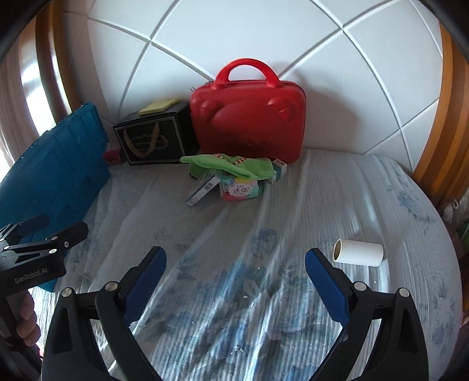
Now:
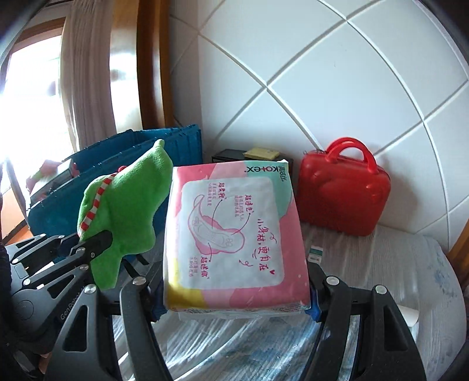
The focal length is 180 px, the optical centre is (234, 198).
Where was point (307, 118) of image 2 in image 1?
[196, 56]
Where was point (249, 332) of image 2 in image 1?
[160, 298]
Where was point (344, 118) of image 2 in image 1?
[237, 44]
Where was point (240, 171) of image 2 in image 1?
moved
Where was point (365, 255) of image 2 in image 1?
[295, 184]
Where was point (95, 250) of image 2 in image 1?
on the gripper
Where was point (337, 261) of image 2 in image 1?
[257, 197]
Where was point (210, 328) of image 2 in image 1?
hidden
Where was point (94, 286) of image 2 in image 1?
on the gripper
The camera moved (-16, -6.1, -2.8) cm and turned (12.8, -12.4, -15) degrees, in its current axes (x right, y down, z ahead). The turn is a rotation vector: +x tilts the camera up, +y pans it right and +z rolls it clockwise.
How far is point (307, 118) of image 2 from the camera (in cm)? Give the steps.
In image 1: (196, 56)
Lens distortion: too large to triangulate
Depth: about 52.6 cm
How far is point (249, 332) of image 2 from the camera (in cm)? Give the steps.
In image 1: (160, 298)
Lens distortion: too large to triangulate
Depth: about 28.7 cm
